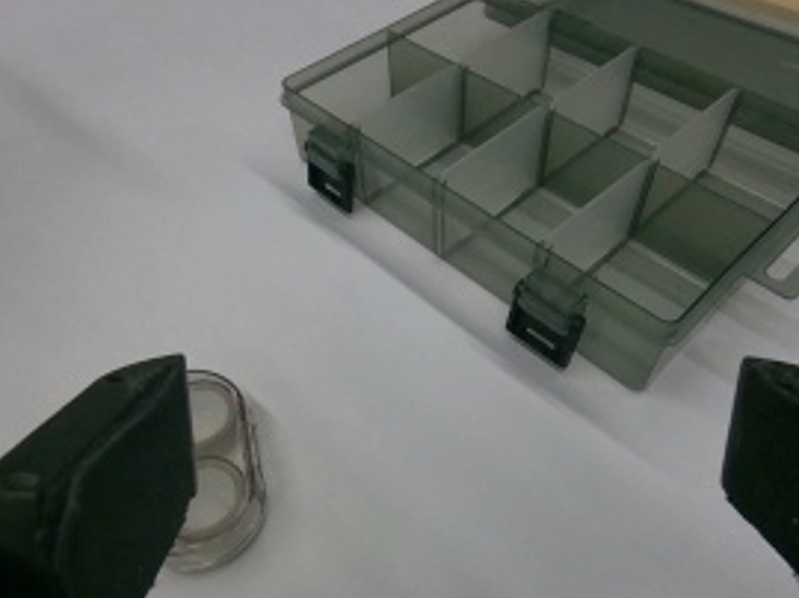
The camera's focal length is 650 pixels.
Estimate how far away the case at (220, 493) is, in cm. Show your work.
True size ≈ 5.9 cm
Endpoints: (212, 569), (233, 381)
Apparent size = √((233 − 212)² + (569 − 381)²) = 189 px
Distance from the camera = focal length × true size / apparent size = 650 × 5.9 / 189 = 20.3 cm
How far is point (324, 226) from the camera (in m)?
0.28
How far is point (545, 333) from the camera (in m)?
0.23
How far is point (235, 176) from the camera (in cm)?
30.9
